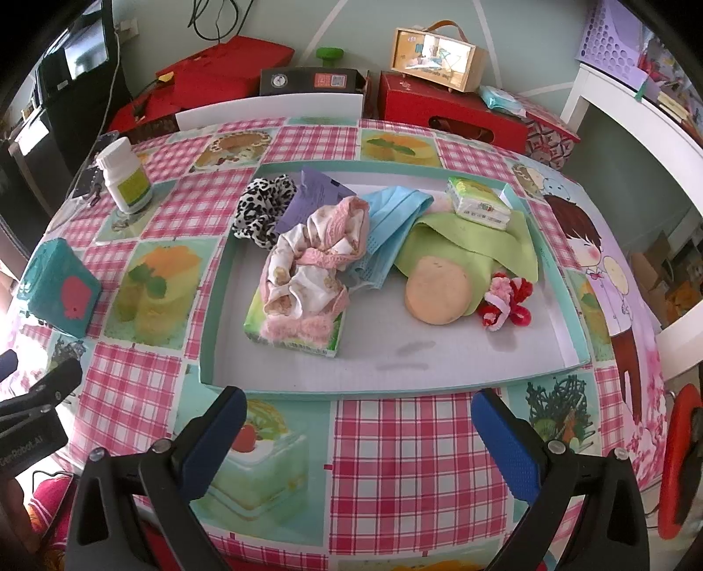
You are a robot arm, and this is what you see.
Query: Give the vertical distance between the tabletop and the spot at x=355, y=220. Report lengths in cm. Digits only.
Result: 5.9
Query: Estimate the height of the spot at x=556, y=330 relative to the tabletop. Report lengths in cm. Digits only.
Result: 0.0
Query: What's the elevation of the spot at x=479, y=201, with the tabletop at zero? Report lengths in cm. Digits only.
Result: 5.9
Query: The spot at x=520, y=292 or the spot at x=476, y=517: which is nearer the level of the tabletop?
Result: spot at x=476, y=517
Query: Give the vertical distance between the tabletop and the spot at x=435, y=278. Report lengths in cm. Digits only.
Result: 3.1
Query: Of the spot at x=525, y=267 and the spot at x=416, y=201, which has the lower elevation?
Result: spot at x=525, y=267
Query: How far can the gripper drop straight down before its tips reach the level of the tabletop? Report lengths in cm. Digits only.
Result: 4.9
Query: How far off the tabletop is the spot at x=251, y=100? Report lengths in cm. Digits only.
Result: 3.2
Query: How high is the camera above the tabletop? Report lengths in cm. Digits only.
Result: 18.0
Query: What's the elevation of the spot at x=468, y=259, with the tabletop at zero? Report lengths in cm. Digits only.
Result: 2.9
